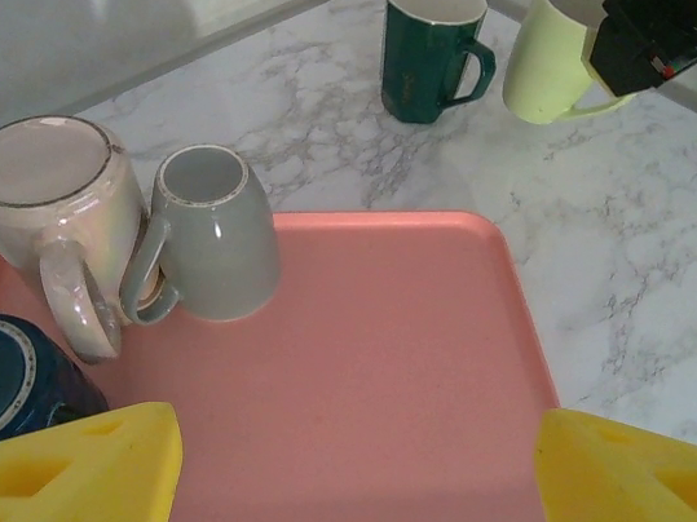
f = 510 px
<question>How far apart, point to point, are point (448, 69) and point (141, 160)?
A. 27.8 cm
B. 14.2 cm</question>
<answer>A. 27.8 cm</answer>
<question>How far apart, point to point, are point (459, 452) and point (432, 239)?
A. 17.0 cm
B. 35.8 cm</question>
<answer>A. 17.0 cm</answer>
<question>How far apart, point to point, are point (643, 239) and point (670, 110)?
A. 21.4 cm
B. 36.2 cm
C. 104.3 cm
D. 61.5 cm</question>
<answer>A. 21.4 cm</answer>
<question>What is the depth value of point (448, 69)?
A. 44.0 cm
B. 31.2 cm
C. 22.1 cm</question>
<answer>A. 44.0 cm</answer>
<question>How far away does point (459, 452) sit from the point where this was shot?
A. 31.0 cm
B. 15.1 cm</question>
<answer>A. 31.0 cm</answer>
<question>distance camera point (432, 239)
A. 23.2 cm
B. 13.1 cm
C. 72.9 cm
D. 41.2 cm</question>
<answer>D. 41.2 cm</answer>
